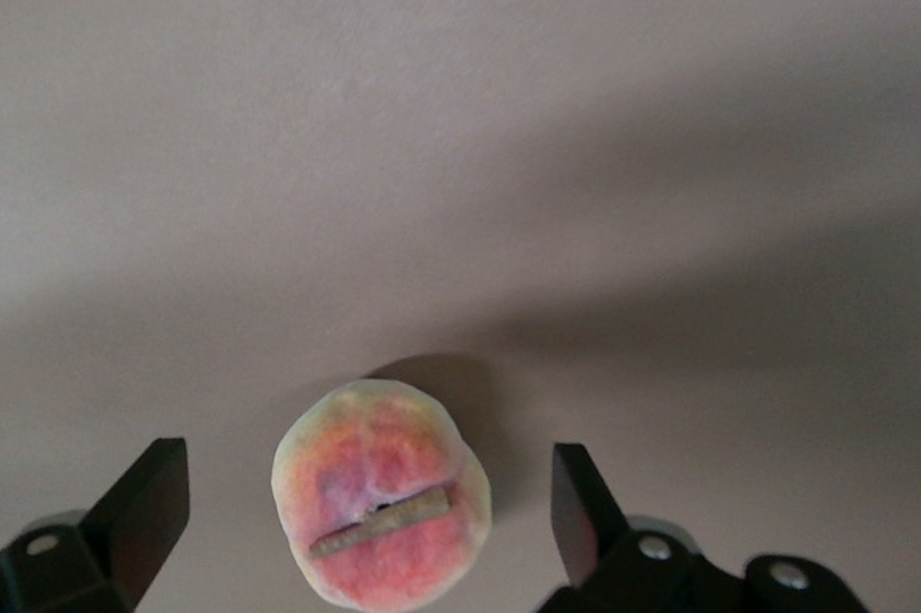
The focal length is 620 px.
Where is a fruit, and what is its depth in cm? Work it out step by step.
Pixel: (377, 460)
Edge pixels: (294, 552), (465, 443)
Span in the image = sqrt((465 - 294)^2 + (552 - 443)^2) = 203 px
Actual span ≈ 6.7 cm
Depth = focal length * actual span / span in the image = 620 * 6.7 / 203 = 20.5 cm
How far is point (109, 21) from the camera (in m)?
0.256
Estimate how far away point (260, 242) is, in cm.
26.1
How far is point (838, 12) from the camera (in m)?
0.193
